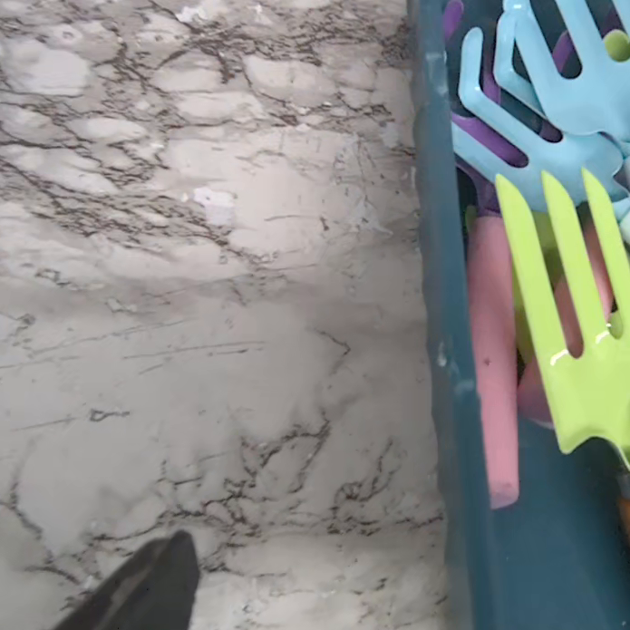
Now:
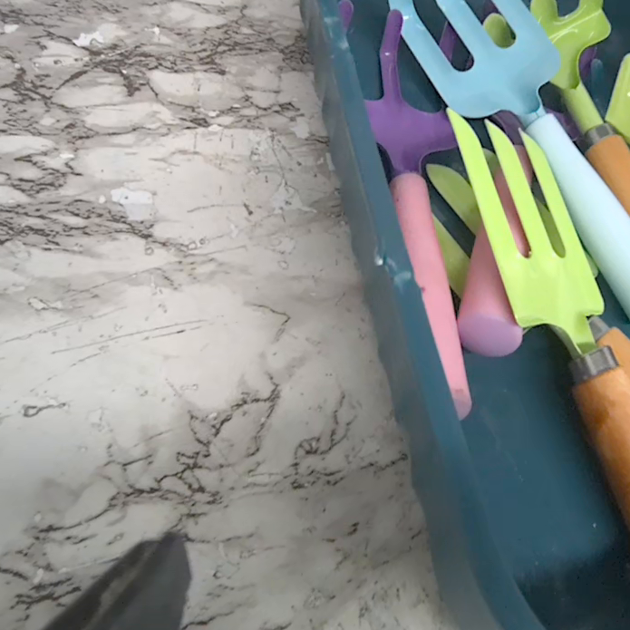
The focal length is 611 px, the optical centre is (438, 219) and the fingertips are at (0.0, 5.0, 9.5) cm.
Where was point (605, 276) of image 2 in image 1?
out of view
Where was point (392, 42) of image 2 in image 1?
[501, 44]
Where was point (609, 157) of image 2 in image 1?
out of view
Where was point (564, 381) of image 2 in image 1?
[612, 495]
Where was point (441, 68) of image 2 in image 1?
[546, 74]
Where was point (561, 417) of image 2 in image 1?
[607, 523]
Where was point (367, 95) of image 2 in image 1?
[461, 113]
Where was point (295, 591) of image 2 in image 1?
out of view
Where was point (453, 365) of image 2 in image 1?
[500, 447]
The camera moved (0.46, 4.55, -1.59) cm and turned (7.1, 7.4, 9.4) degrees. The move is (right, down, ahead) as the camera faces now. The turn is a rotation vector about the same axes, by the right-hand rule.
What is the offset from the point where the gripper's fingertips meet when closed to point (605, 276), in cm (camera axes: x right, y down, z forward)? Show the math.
In image 1: out of view, so can't triangulate
Estimated depth ≈ 26.5 cm
Right of the camera ≈ 7.2 cm
Down from the camera ≈ 2.3 cm
Offset = (right, down, depth) − fingertips = (7.2, 2.3, 26.5) − (0.0, 5.0, 9.5) = (7.2, -2.7, 17.0) cm
Would closing now pinch that exact spot? no
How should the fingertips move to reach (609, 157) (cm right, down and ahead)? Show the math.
In image 1: out of view, so can't triangulate
Estimated depth ≈ 29.5 cm
Right of the camera ≈ 8.2 cm
Down from the camera ≈ -2.8 cm
Offset = (right, down, depth) − fingertips = (8.2, -2.8, 29.5) − (0.0, 5.0, 9.5) = (8.2, -7.8, 20.0) cm
Would closing now pinch that exact spot? no
